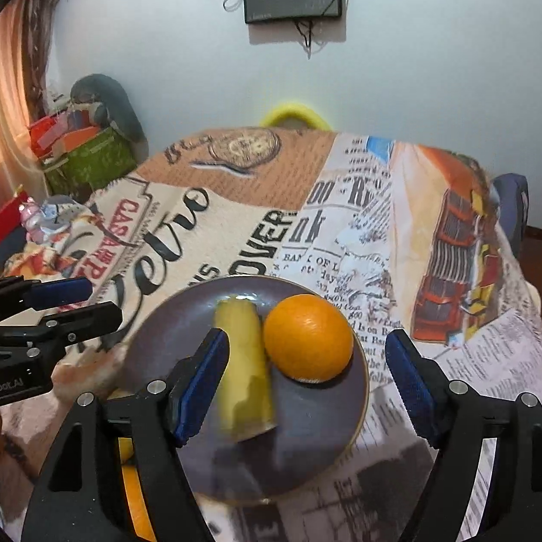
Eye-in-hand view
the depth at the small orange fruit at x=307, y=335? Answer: The small orange fruit at x=307, y=335 sits about 166 mm away.
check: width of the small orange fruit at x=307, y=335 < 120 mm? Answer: Yes
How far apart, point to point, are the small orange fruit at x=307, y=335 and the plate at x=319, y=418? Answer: Roughly 62 mm.
